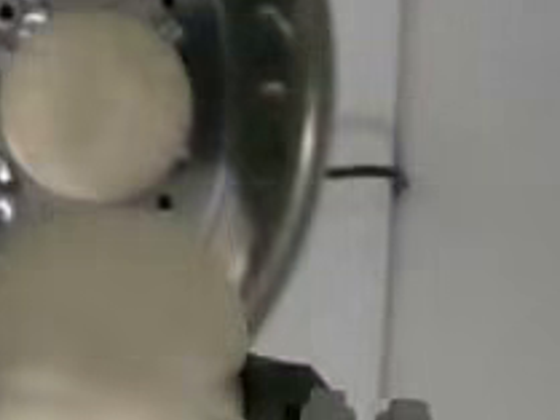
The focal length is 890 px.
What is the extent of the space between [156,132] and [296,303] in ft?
0.827

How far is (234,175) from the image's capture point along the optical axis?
0.341 m

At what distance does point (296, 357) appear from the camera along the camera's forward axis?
554mm

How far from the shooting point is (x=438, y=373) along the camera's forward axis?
22.11 inches

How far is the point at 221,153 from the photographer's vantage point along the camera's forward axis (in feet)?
1.149

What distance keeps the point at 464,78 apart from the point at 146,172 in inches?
11.69

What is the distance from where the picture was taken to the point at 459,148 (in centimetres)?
56.5

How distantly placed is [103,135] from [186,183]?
48 millimetres

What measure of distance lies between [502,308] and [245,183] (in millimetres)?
234

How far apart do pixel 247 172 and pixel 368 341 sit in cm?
27.0

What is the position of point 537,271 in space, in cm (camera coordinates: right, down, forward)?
(12.7, 3.1, 50.1)

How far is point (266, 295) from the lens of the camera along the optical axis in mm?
310

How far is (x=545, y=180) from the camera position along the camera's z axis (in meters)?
0.503

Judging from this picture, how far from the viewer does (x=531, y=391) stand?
1.631ft

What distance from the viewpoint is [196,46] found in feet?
1.170

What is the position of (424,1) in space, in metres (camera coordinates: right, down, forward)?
(0.090, -0.136, 0.610)

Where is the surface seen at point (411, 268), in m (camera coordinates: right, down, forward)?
(0.077, 0.036, 0.586)
